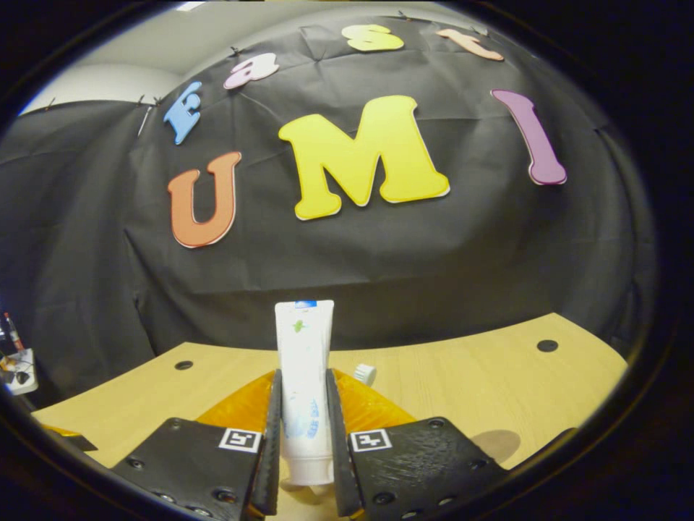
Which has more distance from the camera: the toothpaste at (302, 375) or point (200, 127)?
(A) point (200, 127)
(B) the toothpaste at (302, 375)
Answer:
A
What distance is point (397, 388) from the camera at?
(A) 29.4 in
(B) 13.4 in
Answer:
B
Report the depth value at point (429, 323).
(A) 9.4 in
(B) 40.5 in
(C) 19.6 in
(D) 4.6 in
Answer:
C
